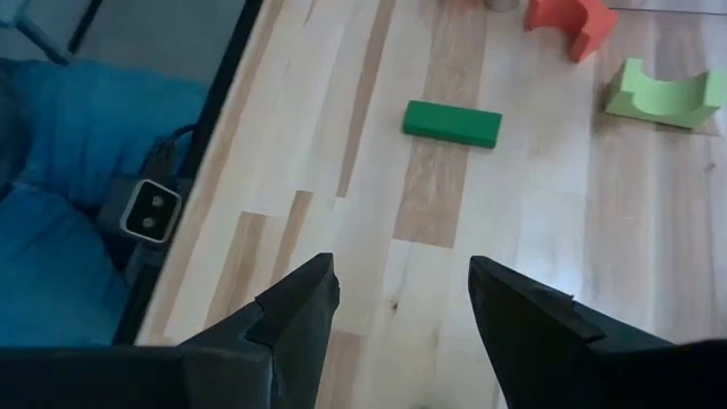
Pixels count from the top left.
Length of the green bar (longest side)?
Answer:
Maybe 0.074 m.
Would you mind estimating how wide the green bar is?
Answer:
It's about 0.028 m across.
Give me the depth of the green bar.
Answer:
Maybe 0.286 m.
